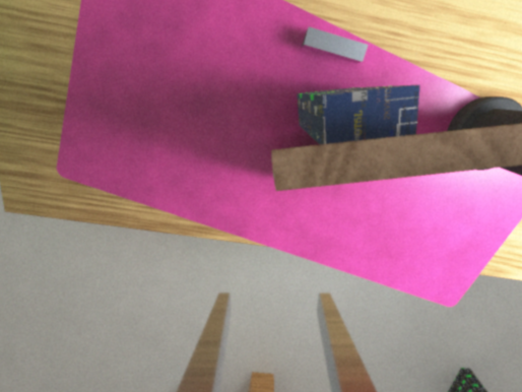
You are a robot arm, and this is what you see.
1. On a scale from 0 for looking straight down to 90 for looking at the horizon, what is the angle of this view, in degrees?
20
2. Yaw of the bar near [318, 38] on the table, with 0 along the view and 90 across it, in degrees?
78
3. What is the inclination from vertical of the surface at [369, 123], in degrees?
90
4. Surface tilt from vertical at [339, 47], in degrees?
90
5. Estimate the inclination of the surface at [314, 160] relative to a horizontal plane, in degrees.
15
